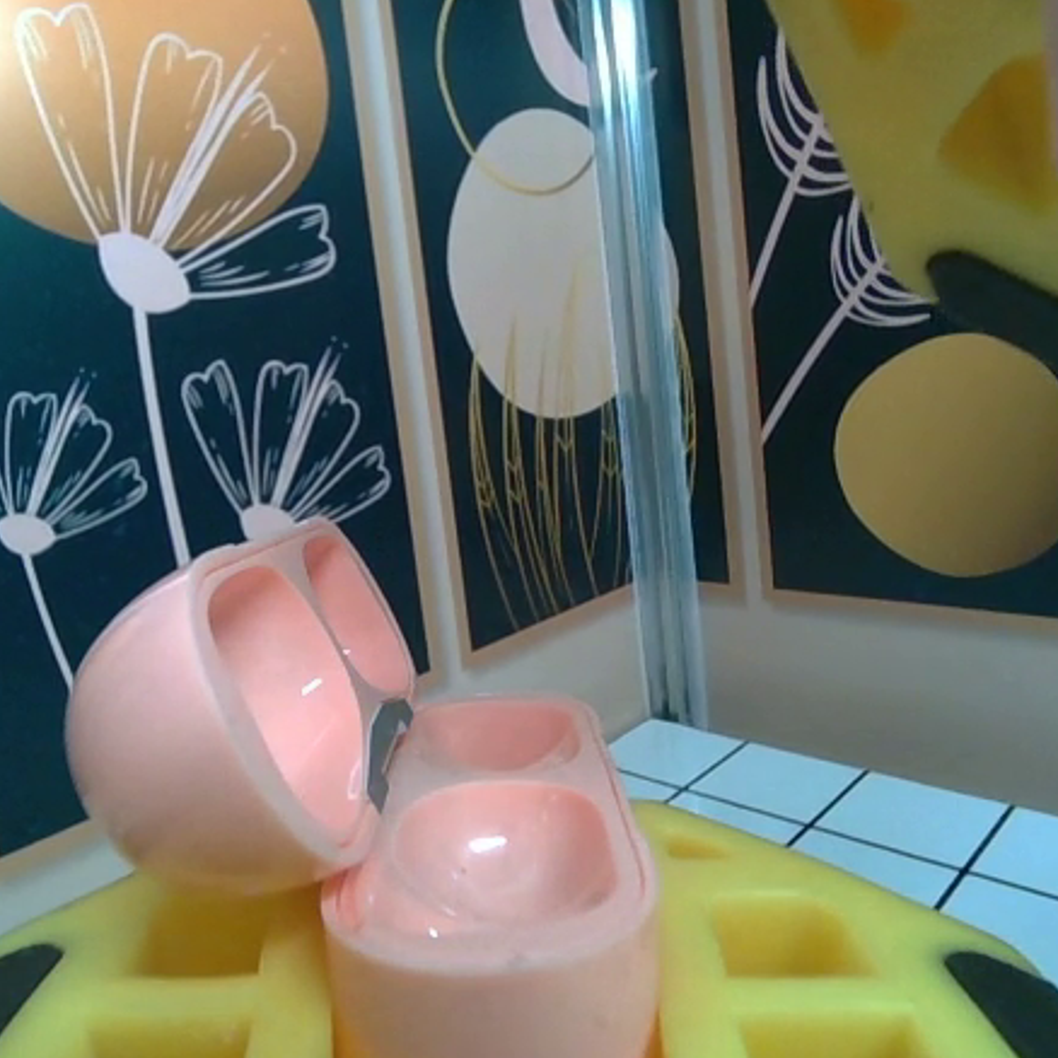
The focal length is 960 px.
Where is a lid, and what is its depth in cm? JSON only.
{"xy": [288, 617], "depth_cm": 7.8}
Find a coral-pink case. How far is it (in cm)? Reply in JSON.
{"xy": [250, 750], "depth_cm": 6.0}
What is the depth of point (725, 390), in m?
0.820
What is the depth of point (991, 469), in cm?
68.2
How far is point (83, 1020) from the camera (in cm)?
6.0
